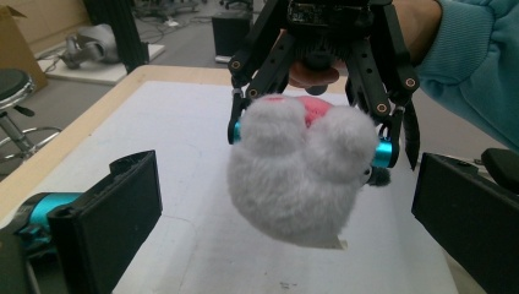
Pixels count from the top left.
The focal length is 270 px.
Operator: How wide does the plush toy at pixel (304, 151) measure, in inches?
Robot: About 1.9in.
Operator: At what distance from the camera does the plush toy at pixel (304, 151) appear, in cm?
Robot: About 8.7cm.
